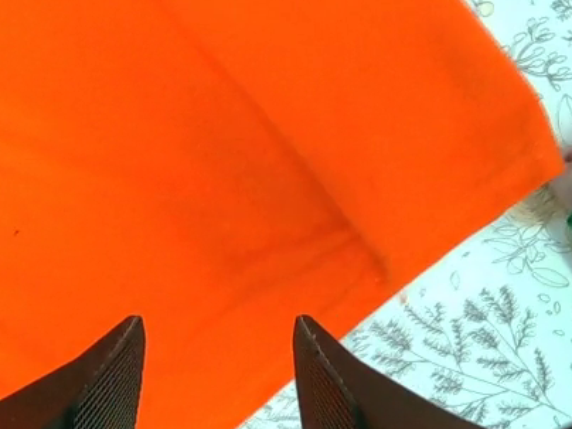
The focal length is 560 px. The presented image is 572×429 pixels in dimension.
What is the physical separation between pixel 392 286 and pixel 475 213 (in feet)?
0.180

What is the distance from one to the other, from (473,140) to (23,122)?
0.748ft

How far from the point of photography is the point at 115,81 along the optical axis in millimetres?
278

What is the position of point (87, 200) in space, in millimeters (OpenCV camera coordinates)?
(-106, -8, 288)

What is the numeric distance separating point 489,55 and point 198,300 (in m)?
0.188

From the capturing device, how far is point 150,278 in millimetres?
296

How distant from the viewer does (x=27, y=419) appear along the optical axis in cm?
7.4

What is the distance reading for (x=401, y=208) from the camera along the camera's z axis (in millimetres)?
291

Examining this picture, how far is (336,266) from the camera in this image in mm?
296

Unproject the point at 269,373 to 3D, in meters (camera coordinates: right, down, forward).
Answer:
(-0.009, 0.088, 0.306)

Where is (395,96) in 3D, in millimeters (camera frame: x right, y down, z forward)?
(53, -57, 285)

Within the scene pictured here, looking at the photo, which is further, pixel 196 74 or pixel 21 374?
pixel 21 374

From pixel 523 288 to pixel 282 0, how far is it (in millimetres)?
191

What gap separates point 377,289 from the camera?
297 mm

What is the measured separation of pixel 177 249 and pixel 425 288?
133 mm

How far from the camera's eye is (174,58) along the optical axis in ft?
0.912

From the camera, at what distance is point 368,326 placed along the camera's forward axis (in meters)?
0.305

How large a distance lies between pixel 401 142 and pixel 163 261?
13.7 centimetres

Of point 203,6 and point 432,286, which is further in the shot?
point 432,286

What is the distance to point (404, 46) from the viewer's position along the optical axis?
0.281 metres
